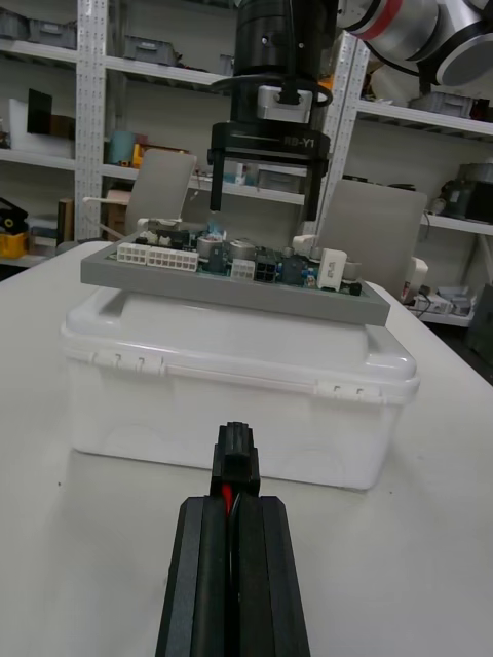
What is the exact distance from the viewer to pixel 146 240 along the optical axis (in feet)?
1.013

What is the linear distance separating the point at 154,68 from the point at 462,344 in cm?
262.2

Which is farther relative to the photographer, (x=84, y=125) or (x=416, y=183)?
(x=416, y=183)

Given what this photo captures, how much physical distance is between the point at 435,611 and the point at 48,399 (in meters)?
0.324

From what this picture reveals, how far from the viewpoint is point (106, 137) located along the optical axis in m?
2.537

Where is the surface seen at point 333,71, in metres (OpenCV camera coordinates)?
(0.503, -1.430, 2.227)

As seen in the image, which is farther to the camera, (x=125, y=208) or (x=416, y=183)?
(x=416, y=183)

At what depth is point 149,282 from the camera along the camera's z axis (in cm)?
25.2

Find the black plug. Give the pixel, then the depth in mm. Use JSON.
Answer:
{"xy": [236, 453], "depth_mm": 113}

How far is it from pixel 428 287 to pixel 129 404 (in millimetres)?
3086

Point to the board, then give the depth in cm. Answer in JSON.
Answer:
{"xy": [225, 263], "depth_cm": 27.5}

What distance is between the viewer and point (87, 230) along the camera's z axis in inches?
92.79

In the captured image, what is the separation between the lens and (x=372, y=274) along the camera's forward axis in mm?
1844

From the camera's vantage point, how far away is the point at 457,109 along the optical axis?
7.824 feet

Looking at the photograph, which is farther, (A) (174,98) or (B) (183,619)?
(A) (174,98)

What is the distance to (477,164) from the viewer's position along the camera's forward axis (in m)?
2.593

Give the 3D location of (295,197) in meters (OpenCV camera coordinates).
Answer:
(0.317, -0.787, 2.443)

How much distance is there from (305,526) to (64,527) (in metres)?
0.152

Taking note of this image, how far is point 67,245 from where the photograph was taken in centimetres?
189.9
